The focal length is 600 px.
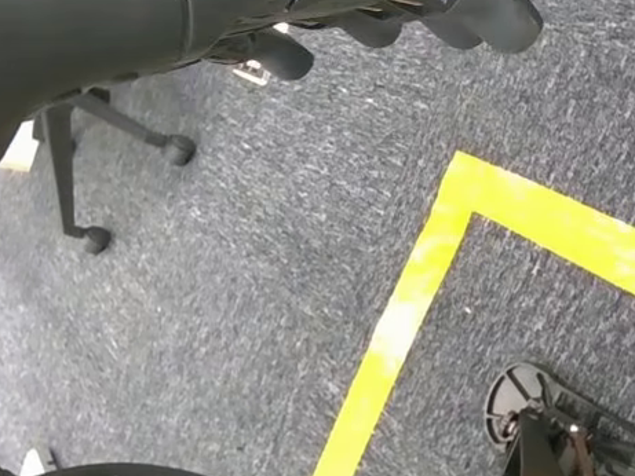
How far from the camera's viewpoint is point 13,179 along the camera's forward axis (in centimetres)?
208.6

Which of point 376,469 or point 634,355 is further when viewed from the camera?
point 376,469

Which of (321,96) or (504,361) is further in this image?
(321,96)

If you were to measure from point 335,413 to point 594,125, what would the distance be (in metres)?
0.533

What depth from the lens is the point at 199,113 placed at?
1.255 metres

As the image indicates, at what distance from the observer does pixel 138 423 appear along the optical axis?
1.317 m

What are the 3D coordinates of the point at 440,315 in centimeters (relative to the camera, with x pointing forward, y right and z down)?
(74.7, 15.7, 9.9)

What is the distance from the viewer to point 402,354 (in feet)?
2.580

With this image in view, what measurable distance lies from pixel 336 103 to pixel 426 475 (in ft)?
1.833

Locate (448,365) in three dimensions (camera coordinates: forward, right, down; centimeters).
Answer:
(73.0, 16.4, 15.8)

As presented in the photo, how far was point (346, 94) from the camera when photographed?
0.925 m

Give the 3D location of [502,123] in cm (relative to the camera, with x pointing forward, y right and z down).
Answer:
(70.4, 22.7, -14.1)

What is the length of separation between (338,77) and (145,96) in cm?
66.5

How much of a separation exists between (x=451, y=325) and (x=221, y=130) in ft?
2.170

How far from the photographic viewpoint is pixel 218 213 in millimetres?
1165

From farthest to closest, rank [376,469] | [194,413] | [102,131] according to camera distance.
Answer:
[102,131]
[194,413]
[376,469]

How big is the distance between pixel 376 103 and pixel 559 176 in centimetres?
32.4

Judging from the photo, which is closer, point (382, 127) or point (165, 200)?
point (382, 127)

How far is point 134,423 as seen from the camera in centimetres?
133.0

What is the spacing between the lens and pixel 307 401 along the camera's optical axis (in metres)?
0.924

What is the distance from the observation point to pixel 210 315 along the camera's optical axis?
45.29 inches

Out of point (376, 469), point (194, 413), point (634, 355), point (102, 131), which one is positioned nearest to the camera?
point (634, 355)

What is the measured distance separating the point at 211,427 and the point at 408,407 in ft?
1.552
